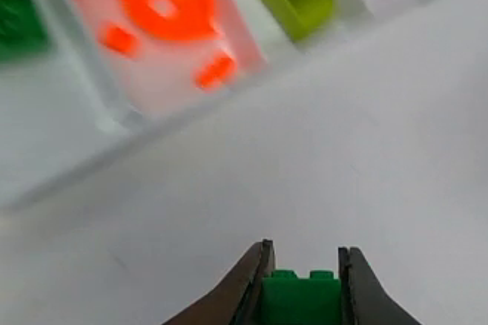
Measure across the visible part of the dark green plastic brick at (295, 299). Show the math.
Actual size ≈ 1.4 cm
Edge pixels: (261, 299), (340, 299)
Size in the image = 340 − 261 = 79 px
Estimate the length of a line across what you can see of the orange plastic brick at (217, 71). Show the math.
Actual size ≈ 2.5 cm
Edge pixels: (200, 86), (232, 59)
Size in the image = √((232 − 200)² + (86 − 59)²) = 42 px
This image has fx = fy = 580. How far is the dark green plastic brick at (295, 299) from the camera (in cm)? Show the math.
Depth = focal length × actual size / size in the image = 580 × 1.4 / 79 = 10.3 cm
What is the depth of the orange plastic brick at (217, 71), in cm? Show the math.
Depth = focal length × actual size / size in the image = 580 × 2.5 / 42 = 34.5 cm
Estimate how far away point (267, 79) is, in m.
0.351
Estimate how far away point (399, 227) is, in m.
0.389
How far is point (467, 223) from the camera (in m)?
0.416
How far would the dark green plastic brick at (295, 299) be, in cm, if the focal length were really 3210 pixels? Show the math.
Depth = focal length × actual size / size in the image = 3210 × 1.4 / 79 = 56.9 cm
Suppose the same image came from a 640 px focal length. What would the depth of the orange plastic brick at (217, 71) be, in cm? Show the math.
Depth = focal length × actual size / size in the image = 640 × 2.5 / 42 = 38.1 cm
